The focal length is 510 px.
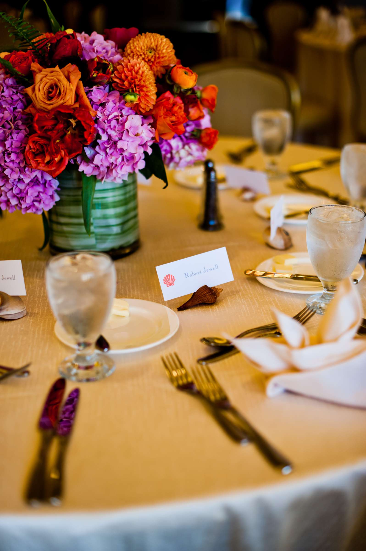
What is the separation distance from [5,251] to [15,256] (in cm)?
4

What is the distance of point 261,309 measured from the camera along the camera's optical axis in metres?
0.90

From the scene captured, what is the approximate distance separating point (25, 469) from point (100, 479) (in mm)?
85

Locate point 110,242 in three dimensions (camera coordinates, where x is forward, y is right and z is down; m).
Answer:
(1.07, -0.15, -0.07)

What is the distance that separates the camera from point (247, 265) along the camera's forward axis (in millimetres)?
1072

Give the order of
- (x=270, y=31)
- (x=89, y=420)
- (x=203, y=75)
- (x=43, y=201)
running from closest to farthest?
(x=89, y=420)
(x=43, y=201)
(x=203, y=75)
(x=270, y=31)

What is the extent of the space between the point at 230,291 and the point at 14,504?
564 mm

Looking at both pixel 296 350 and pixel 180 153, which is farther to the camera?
pixel 180 153

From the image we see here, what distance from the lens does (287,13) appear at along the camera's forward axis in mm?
6008

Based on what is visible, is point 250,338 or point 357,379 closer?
point 357,379

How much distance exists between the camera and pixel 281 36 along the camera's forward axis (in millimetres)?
6180

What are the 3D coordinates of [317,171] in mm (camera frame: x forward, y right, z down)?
(1650, 441, -340)

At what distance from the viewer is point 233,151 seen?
6.10 feet

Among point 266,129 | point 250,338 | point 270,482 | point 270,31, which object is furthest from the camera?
point 270,31

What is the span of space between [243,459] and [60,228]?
2.15 ft

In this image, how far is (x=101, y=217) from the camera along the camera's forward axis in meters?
1.03

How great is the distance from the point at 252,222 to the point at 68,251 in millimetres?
494

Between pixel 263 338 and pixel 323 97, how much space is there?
4084mm

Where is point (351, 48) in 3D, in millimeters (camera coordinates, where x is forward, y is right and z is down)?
(2752, 919, -1235)

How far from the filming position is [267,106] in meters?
2.33

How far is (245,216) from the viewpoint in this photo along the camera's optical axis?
136 cm

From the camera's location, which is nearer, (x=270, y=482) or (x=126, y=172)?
(x=270, y=482)

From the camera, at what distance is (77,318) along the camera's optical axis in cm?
66
